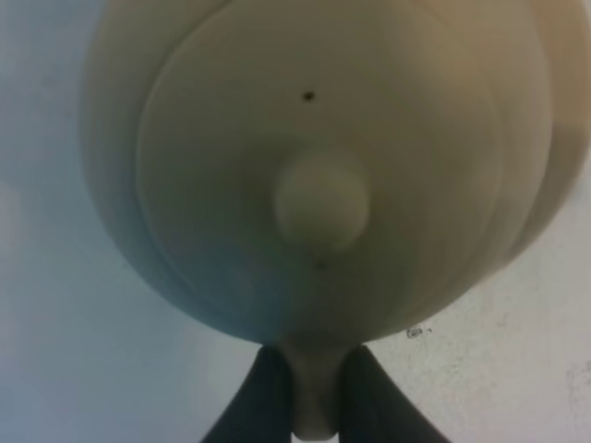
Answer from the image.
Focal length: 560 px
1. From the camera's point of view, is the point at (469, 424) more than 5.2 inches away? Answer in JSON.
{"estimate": true}
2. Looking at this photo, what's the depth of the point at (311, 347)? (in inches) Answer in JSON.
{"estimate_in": 4.3}
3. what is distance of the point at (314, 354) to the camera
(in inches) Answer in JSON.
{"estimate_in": 4.3}
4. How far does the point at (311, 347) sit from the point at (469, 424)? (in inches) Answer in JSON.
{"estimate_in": 4.0}
